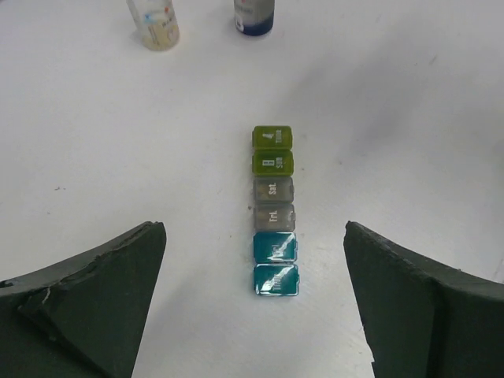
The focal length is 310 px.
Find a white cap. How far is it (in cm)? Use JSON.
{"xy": [253, 15], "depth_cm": 37.0}
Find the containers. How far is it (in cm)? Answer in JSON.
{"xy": [274, 211], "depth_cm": 29.6}
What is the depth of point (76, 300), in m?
0.079
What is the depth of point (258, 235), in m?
0.287
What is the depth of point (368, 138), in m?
0.351
